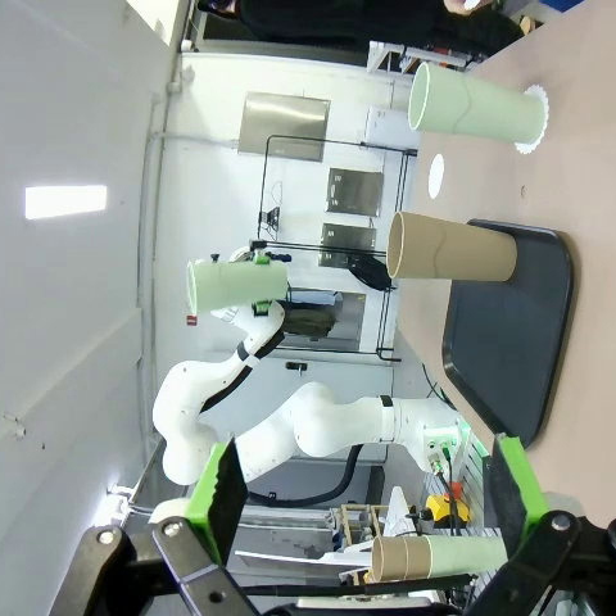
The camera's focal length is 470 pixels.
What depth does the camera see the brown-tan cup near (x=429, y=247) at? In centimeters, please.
54.7 cm, roughly.

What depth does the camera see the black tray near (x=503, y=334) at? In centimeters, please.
60.1 cm, roughly.

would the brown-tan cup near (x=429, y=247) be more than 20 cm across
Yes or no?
no

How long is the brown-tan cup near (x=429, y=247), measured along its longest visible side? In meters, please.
Around 0.169 m long.

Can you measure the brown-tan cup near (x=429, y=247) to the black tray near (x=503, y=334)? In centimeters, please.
Looks like 16.2 cm.

